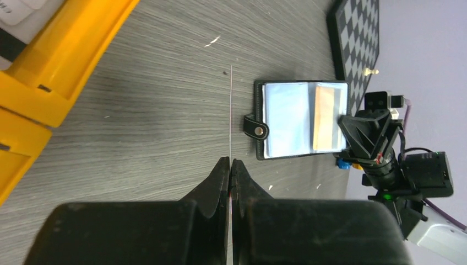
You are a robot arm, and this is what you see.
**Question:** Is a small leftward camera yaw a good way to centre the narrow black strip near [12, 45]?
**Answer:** yes

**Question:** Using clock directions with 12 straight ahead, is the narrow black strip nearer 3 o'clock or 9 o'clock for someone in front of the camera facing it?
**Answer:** 3 o'clock

